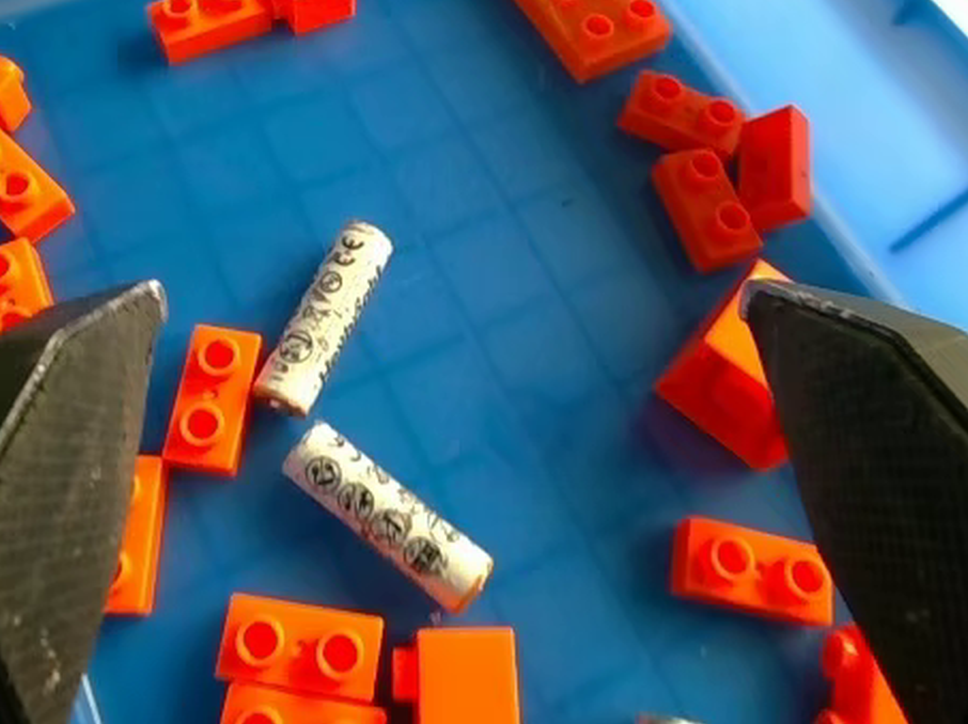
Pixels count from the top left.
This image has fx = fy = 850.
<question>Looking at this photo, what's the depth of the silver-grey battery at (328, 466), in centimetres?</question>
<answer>about 17.6 cm</answer>
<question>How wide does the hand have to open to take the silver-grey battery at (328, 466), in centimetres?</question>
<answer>about 1.3 cm</answer>
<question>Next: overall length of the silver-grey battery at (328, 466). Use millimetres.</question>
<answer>about 47 mm</answer>
